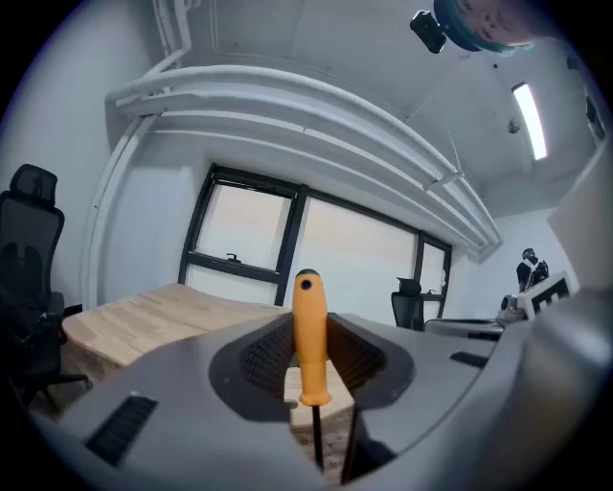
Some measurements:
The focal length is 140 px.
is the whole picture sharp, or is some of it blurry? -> some of it is blurry, especially the grey shape close to the camera at the lower right.
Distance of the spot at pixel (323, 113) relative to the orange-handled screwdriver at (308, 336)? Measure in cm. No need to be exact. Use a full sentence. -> In the real scene, the orange-handled screwdriver at (308, 336) and the spot at pixel (323, 113) are separated by 107 cm, point to point.
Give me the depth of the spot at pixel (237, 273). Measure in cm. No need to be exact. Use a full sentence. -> As far as I can tell, the spot at pixel (237, 273) is 111 cm from the camera.
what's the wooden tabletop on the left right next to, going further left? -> it's next to a black office chair.
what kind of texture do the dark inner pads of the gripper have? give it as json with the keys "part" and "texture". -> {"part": "gripper inner pads", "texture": "ridged or grid-like"}
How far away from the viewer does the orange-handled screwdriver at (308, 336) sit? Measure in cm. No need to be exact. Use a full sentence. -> The photo places the orange-handled screwdriver at (308, 336) at a depth of 10 cm.
